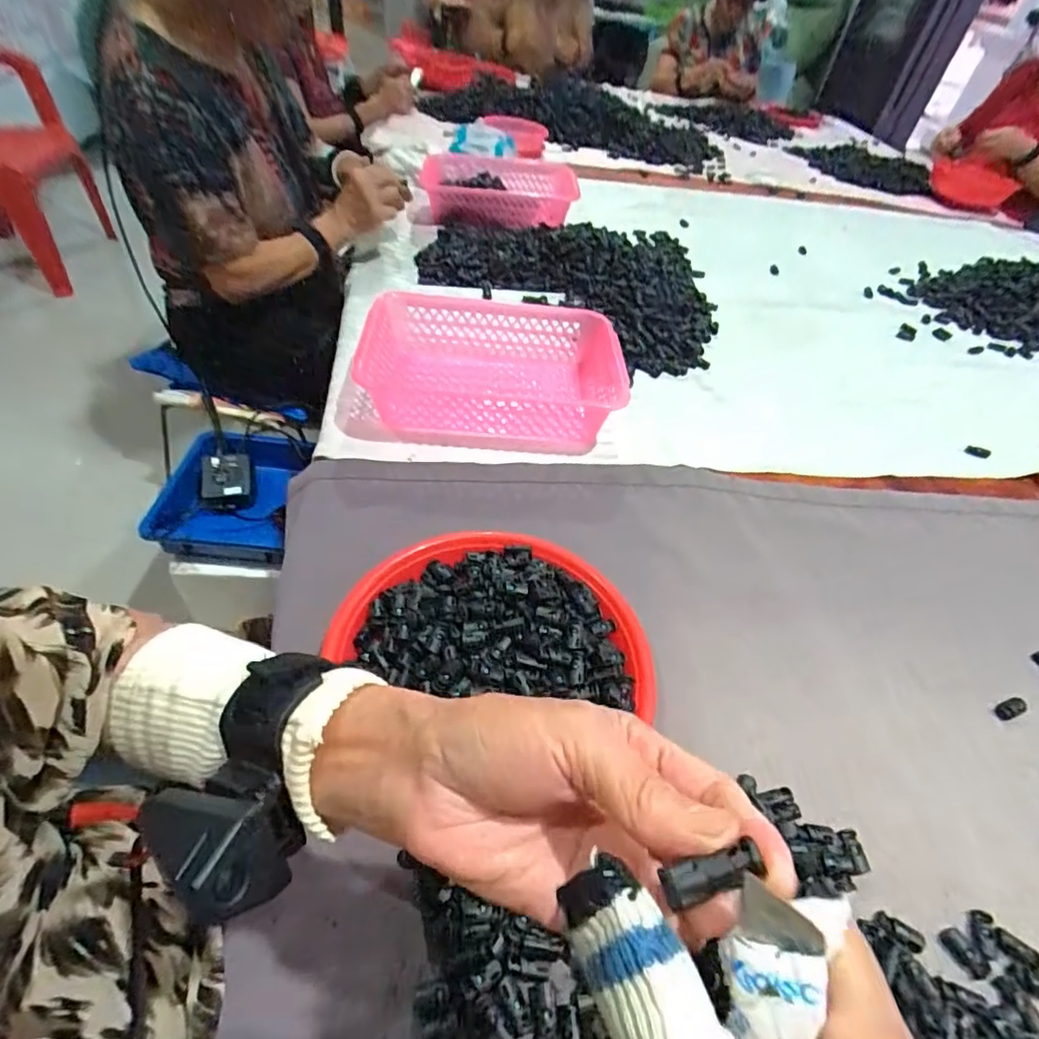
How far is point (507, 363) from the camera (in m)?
0.661
